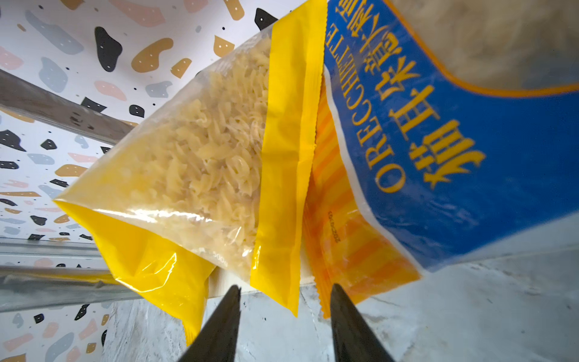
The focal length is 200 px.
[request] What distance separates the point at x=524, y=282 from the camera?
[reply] About 118 mm.
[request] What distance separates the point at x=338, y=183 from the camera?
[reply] About 104 mm.
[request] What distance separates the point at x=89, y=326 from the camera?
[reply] About 575 mm.
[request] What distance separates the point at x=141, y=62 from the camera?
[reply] About 263 mm.
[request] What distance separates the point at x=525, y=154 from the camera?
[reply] About 53 mm.
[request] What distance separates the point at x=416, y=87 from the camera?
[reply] About 77 mm.
